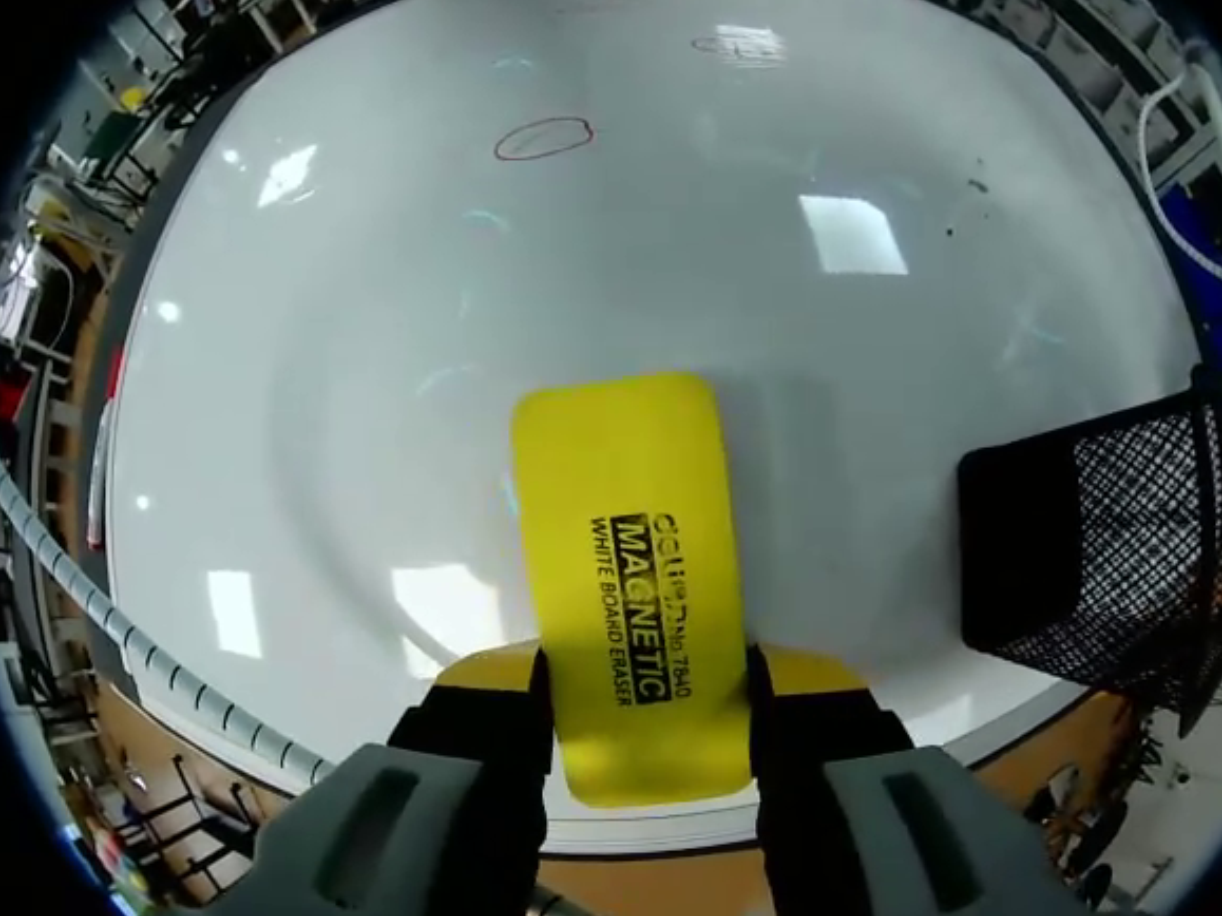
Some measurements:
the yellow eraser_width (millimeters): 46
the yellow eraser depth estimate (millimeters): 98
